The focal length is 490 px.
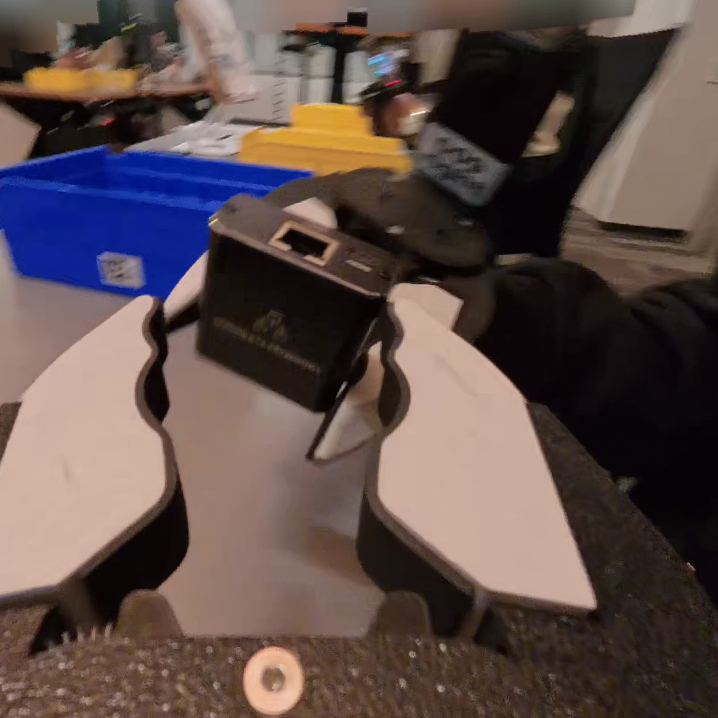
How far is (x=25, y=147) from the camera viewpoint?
9.235 ft

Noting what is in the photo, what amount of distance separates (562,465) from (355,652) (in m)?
0.047

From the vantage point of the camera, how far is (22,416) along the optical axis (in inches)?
3.06

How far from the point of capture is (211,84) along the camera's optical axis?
3.623 feet

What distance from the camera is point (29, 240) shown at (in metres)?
0.422

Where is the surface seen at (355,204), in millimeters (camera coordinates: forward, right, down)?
(217, -4, -69)

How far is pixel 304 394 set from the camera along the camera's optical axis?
15.9 centimetres

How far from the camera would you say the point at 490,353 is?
32.2 centimetres

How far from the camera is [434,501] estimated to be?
75mm

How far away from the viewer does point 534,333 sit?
1.053ft

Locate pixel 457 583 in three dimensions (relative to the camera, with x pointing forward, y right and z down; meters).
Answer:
(0.067, 0.012, 0.028)

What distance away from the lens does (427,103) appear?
99.9 centimetres

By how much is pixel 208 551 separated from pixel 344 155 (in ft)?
2.313

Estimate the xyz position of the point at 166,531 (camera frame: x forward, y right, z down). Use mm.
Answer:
(68, -28, 25)

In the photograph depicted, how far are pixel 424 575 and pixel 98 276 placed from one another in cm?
46.4
